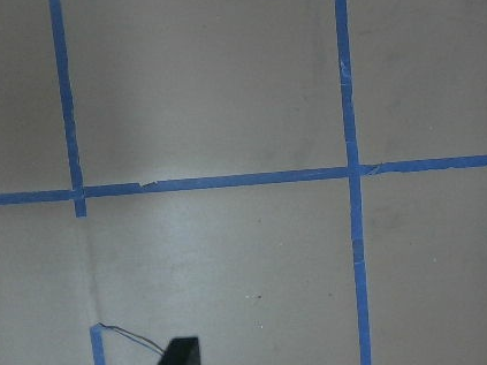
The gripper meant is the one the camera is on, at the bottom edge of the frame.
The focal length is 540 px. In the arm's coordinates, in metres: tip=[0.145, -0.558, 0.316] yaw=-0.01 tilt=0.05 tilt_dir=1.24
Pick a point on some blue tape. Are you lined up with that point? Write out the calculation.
Blue tape: at (96, 332)
Spot straight below the gripper: (331, 199)
Gap right in the picture ~ -0.217 m
Gap up in the picture ~ -0.116 m
Picture right, in the arm's axes = (cos(yaw), sin(yaw)) = (cos(-0.01), sin(-0.01)) = (1.000, -0.010)
Picture up, in the arm's axes = (-sin(yaw), cos(yaw)) = (0.010, 1.000)
Move = gap right * picture right + gap up * picture up = -0.217 * (1.000, -0.010) + (-0.116) * (0.010, 1.000) = (-0.218, -0.114) m
Goal = tip + move = (0.145, -0.558) + (-0.218, -0.114) = (-0.073, -0.672) m
Distance to move = sqrt((-0.218)**2 + (-0.114)**2) = 0.246 m
Lined up (within 0.02 m)? 0.246 >= 0.02, so no
